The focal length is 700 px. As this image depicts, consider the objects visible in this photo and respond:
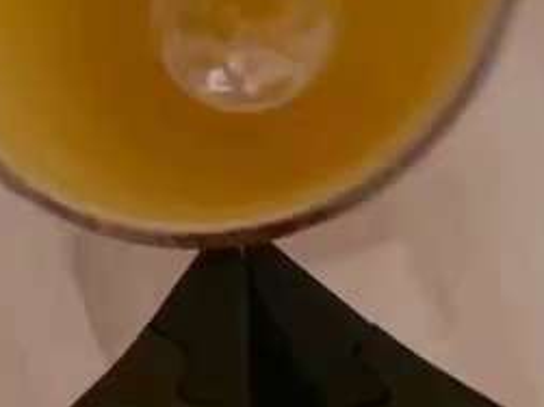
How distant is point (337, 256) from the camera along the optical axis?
0.201 meters

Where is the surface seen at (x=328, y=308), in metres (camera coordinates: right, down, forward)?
(0.006, 0.012, 0.083)

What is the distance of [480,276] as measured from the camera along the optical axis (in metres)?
0.201

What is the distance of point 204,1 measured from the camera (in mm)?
139

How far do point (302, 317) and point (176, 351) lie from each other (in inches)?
0.65

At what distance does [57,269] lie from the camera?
20.4 centimetres

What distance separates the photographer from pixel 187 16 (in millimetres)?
139

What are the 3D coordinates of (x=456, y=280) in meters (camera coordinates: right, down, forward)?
(0.049, 0.021, 0.201)

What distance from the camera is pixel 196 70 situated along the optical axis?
14.0 cm

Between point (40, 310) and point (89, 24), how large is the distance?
11.4 cm

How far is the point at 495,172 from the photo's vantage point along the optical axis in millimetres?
197

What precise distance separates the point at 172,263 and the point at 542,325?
10.3cm

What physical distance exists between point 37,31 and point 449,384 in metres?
0.078

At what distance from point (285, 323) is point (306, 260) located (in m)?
0.123

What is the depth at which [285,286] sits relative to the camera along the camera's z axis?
8.8 cm

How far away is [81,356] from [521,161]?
0.136 meters

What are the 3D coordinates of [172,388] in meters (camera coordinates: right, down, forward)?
(-0.009, 0.016, 0.062)

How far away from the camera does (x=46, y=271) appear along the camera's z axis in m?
0.204
